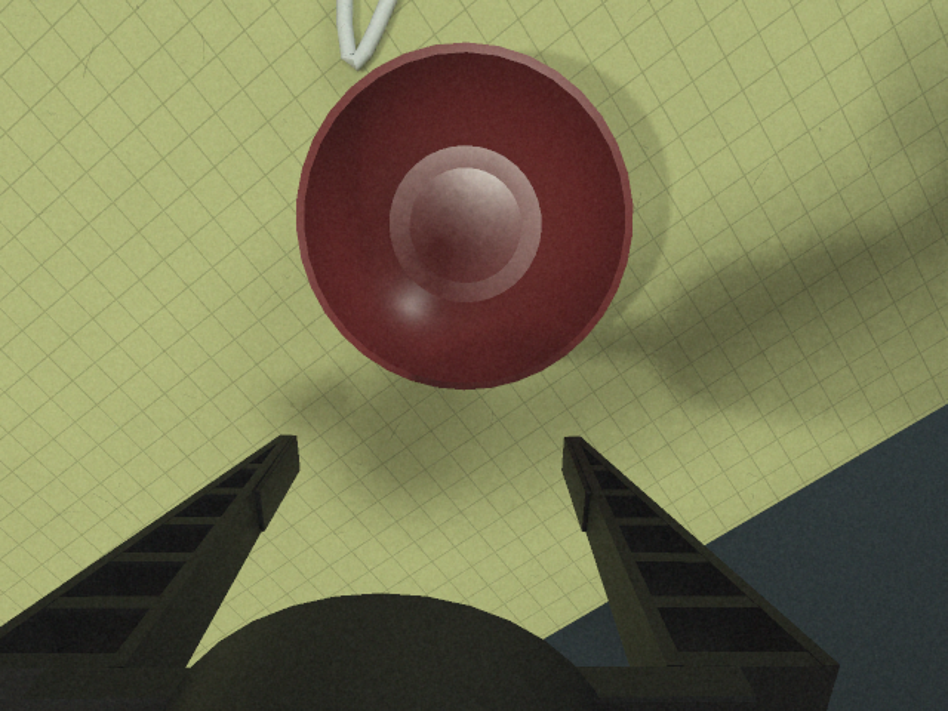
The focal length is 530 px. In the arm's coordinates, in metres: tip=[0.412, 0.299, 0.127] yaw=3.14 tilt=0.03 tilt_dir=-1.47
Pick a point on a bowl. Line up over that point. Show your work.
Bowl: pixel (464, 215)
Where the gripper would land: (444, 362)
Offset right in the picture ≈ 0.009 m
Offset up in the picture ≈ 0.069 m
Picture right, in the arm's axes = (cos(yaw), sin(yaw)) = (cos(3.14), sin(3.14)) = (-1.000, 0.002)
Picture up, in the arm's axes = (-sin(yaw), cos(yaw)) = (-0.002, -1.000)
Move = offset right * picture right + offset up * picture up = 0.009 * (-1.000, 0.002) + 0.069 * (-0.002, -1.000) = (-0.009, -0.069) m
Goal = tip + move = (0.412, 0.299) + (-0.009, -0.069) = (0.403, 0.230) m
Distance to move = sqrt((-0.009)^2 + (-0.069)^2) = 0.070 m
Lined up before the move (within 0.02 m)? 0.070 >= 0.02, so no
